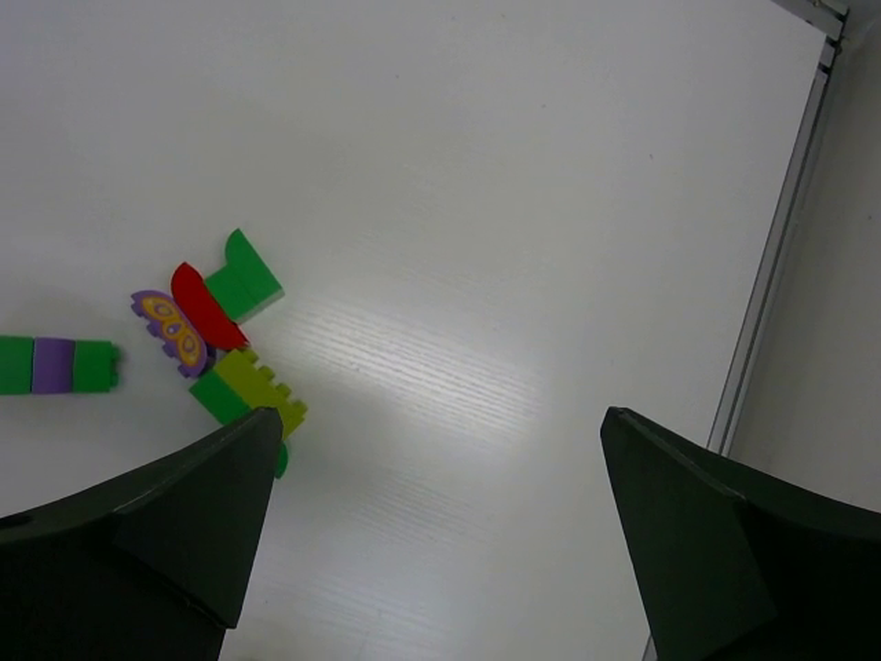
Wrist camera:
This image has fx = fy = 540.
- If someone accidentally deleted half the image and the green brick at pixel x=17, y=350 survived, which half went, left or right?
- right
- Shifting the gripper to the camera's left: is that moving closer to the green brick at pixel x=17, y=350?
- yes
